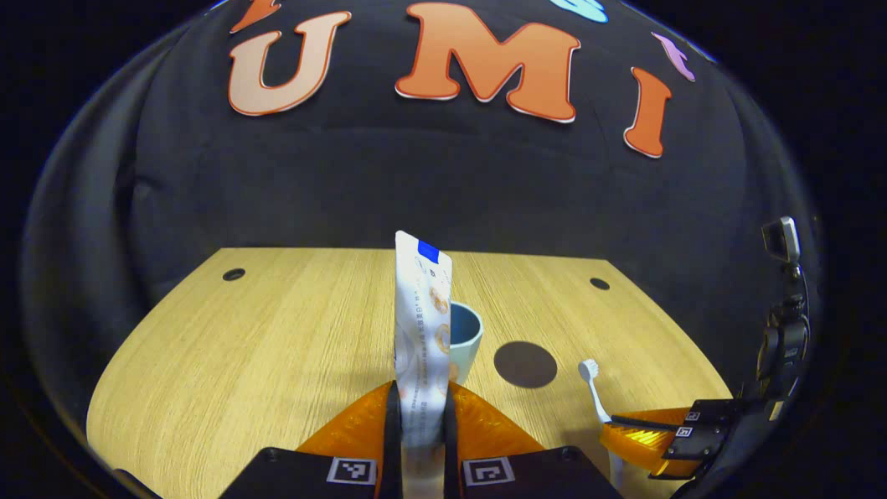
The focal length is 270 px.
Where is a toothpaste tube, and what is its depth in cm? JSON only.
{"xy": [423, 264], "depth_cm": 12.9}
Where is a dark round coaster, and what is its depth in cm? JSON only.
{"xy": [523, 361], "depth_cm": 36.2}
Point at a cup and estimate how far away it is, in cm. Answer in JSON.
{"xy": [467, 327], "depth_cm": 29.9}
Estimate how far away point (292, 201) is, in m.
0.558
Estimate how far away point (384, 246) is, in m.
0.647
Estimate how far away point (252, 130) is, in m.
0.423
